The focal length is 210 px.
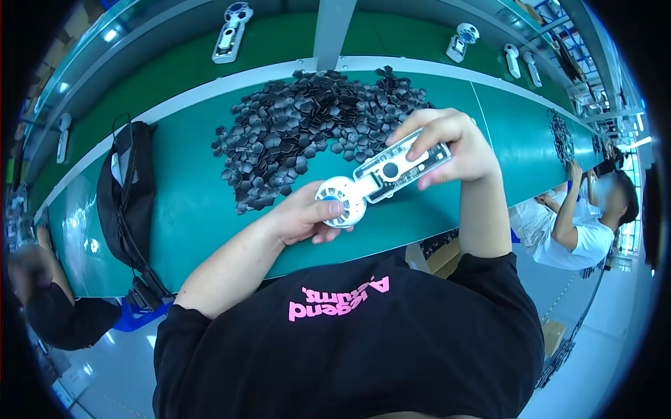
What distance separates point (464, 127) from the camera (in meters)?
0.175

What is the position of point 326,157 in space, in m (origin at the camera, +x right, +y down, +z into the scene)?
(-0.010, -0.096, 0.347)

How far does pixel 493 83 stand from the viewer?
0.394 metres

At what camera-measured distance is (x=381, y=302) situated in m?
0.230

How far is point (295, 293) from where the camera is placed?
0.259 meters

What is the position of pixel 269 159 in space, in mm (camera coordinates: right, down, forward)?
(-99, -86, 316)

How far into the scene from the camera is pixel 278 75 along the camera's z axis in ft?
1.072

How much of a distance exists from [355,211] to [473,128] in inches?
6.56

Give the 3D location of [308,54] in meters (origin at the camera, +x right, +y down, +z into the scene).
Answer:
(-0.048, -0.307, 0.323)

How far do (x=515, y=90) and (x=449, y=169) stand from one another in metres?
0.616

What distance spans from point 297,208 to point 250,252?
94mm

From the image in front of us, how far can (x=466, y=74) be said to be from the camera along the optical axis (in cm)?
38.9

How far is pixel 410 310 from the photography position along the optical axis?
0.208 m

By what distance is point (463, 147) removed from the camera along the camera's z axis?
186 millimetres

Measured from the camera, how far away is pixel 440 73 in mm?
376

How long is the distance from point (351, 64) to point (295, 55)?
111mm

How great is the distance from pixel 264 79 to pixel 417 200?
0.372m
